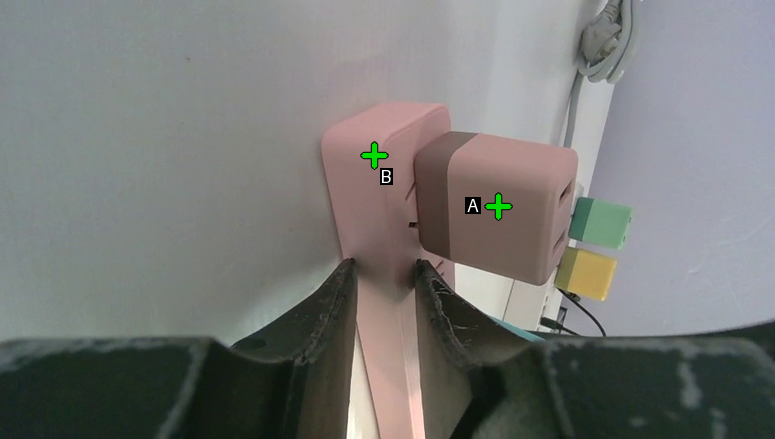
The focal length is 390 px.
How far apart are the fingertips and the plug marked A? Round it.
Around 5 centimetres
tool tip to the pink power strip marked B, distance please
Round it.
Around 5 centimetres
